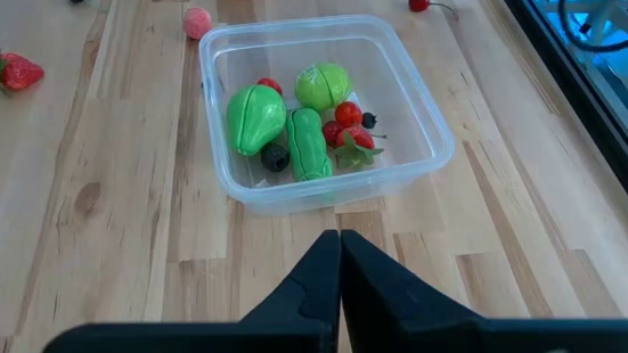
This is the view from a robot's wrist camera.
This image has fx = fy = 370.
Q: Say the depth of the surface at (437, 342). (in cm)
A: 4.4 cm
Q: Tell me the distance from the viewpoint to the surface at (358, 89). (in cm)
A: 37.5 cm
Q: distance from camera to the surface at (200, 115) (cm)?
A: 34.8 cm
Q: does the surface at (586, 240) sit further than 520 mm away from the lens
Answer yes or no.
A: no
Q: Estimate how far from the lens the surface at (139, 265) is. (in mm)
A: 268 mm
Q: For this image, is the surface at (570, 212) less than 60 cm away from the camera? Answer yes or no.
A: yes
